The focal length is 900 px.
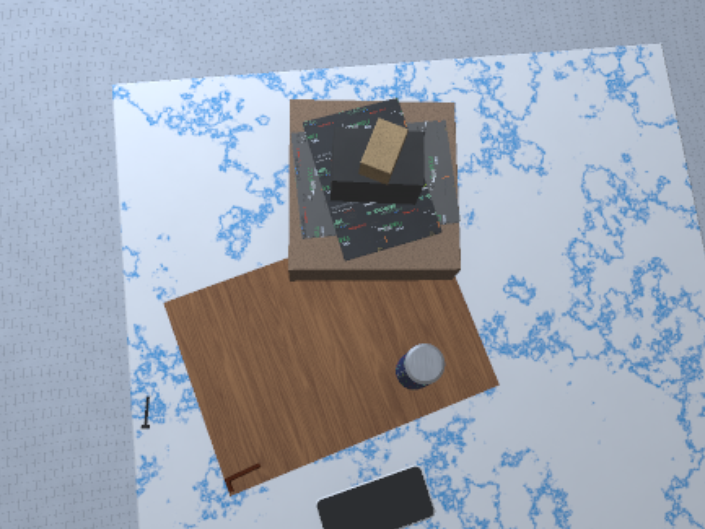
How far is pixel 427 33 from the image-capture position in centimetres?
229.7

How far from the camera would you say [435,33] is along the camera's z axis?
229.8 centimetres

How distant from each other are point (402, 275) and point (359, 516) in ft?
1.107

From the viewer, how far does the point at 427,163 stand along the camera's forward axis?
1265 millimetres

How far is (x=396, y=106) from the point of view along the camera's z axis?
1266mm

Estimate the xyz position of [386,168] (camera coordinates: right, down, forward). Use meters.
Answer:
(0.042, -0.118, 1.097)

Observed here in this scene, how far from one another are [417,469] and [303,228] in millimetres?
374

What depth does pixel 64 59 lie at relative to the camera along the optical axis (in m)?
2.236

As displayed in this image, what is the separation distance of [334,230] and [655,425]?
555mm

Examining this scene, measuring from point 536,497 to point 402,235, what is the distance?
1.384ft

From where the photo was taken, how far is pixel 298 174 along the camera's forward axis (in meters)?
1.253

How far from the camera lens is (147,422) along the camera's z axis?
127.1 cm

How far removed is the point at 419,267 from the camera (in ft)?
4.087

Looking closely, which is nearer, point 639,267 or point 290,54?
point 639,267

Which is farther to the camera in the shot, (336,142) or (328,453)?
(328,453)

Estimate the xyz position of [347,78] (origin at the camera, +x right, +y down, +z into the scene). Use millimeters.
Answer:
(-7, -288, 1388)
